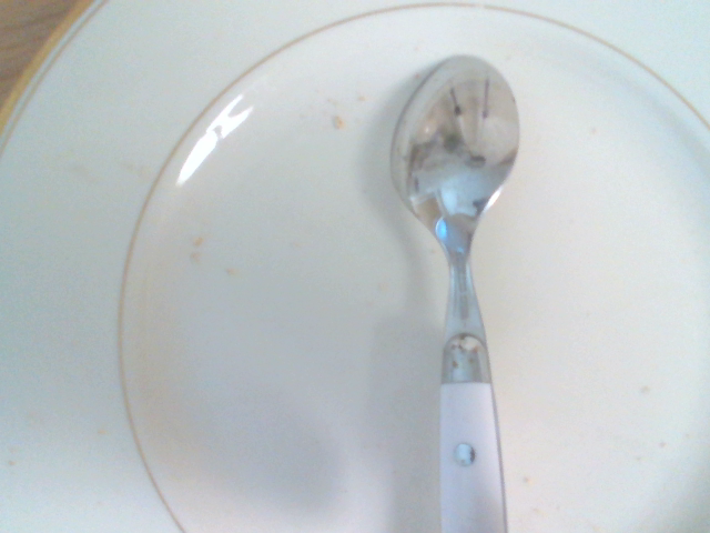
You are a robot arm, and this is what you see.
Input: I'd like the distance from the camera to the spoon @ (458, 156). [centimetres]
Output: about 17.4 centimetres
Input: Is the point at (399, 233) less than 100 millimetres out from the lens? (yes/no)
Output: no
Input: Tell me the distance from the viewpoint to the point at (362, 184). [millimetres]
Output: about 187 millimetres
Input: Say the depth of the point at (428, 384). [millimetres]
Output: about 182 millimetres
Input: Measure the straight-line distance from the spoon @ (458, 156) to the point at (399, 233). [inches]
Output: about 1.1 inches
